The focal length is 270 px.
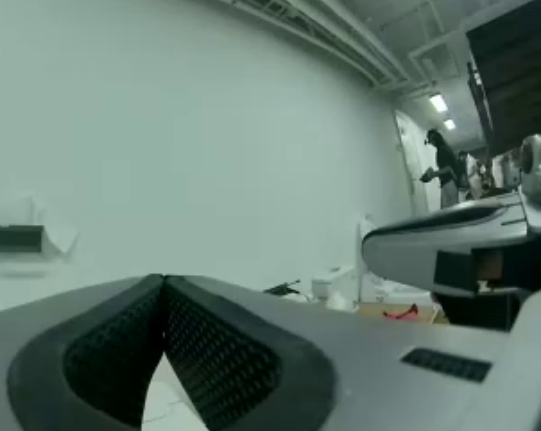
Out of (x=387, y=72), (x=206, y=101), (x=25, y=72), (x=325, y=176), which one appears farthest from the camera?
(x=387, y=72)

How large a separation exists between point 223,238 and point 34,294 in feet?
2.852

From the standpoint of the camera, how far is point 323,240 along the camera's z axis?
210.2cm

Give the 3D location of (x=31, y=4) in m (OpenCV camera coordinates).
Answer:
(-0.930, -0.860, 0.586)

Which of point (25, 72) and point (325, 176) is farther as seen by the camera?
point (325, 176)

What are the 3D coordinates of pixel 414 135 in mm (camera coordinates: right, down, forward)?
(2587, -1256, 4774)

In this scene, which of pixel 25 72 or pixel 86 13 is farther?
pixel 86 13

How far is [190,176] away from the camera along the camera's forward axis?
4.026 feet

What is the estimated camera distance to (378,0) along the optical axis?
2.155m

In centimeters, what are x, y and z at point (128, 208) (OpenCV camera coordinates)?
(-54.8, -0.9, 97.8)

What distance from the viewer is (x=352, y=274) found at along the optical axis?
1.953 meters

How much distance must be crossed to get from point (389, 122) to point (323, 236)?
277.2cm

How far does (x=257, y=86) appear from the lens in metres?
1.675

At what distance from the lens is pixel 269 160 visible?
5.555 ft

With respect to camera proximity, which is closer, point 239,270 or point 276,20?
point 239,270

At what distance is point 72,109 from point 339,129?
2290mm

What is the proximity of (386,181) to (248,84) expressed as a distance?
236.2 cm

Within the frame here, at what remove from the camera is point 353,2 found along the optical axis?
2.152 meters

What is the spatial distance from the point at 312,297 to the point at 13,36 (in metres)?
1.904

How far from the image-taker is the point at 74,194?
31.80 inches

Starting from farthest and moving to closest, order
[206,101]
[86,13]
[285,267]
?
[285,267] → [206,101] → [86,13]

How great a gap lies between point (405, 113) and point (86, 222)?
523.6 cm

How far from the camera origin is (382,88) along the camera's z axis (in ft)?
11.812
